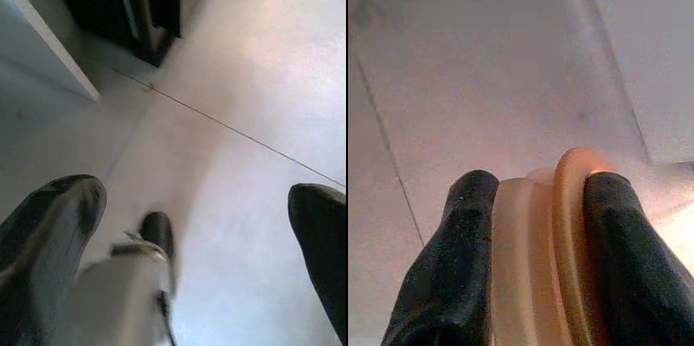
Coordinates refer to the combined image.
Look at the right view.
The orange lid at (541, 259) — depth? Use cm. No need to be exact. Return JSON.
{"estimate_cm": 7}
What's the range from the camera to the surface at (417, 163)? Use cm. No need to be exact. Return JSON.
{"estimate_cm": 65}
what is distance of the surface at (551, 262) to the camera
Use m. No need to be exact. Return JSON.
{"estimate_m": 0.07}
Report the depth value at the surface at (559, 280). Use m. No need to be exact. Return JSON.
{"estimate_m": 0.07}
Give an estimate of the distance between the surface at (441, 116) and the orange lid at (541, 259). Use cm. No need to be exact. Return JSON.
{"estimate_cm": 62}
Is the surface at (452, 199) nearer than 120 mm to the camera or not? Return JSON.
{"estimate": true}
